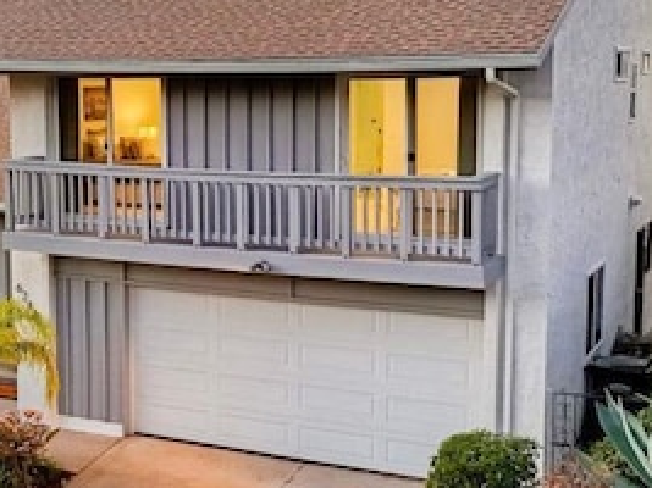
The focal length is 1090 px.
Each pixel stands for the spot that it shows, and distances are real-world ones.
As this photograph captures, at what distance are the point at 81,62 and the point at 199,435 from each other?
17.1 feet

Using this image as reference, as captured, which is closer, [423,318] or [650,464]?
[650,464]

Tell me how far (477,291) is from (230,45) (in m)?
4.12

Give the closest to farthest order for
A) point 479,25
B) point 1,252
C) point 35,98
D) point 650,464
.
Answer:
point 650,464 → point 479,25 → point 35,98 → point 1,252

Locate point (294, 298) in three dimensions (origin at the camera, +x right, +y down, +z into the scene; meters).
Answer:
(-0.41, 0.69, 13.84)

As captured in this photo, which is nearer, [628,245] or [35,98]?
[35,98]

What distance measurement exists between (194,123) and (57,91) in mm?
2141

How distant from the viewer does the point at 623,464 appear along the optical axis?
1003cm

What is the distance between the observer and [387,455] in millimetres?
13651

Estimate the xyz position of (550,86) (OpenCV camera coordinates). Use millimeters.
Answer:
(2470, -1758, 12558)

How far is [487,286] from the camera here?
41.0 ft

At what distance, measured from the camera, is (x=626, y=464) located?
9.61 meters

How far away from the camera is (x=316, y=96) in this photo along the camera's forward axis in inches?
536

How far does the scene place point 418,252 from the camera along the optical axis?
1264 cm

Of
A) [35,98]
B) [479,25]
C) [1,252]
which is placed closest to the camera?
[479,25]

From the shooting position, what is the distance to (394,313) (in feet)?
43.9

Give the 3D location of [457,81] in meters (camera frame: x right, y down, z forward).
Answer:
(1.53, -1.92, 13.16)

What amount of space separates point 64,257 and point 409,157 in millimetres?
4938

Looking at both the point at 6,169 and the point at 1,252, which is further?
the point at 1,252

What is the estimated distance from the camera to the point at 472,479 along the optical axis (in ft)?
34.7

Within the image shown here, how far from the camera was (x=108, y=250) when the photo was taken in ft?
45.5

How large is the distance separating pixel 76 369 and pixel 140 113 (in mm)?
3693

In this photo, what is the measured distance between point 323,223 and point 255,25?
8.60 ft
